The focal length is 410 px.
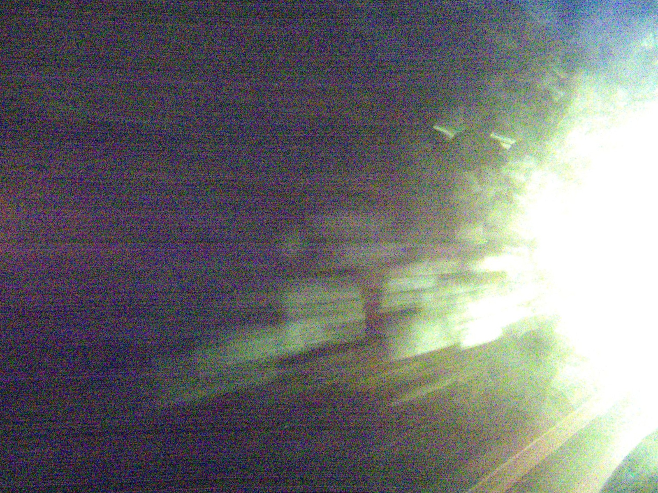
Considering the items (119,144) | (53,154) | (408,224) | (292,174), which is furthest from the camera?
(408,224)

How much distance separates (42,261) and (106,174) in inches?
27.4

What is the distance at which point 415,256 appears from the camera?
16.4 ft

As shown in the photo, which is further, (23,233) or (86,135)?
(86,135)

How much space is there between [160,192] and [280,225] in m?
1.05

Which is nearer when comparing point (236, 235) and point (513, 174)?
point (236, 235)

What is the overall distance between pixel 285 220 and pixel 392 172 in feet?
5.77

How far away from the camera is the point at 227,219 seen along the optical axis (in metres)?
3.36

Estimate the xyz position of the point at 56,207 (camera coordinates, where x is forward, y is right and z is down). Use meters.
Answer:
(2.57, -1.74, -0.24)

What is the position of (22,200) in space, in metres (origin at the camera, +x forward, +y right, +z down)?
(2.44, -1.86, -0.27)

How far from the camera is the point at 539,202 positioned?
7.62 m

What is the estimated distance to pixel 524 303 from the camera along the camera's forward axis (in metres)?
6.65

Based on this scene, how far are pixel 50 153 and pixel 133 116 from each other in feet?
2.37

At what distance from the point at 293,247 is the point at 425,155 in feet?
9.06

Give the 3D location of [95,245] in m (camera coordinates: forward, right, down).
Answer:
(2.72, -1.57, 0.00)

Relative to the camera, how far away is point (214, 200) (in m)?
3.29

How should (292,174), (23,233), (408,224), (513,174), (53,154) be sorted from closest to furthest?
1. (23,233)
2. (53,154)
3. (292,174)
4. (408,224)
5. (513,174)

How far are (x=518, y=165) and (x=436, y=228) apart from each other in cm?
275

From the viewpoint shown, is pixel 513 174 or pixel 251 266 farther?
pixel 513 174

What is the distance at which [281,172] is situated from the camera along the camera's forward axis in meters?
3.85

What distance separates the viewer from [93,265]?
2.66 metres

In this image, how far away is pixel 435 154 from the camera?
5842mm

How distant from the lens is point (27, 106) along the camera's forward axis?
8.55 feet
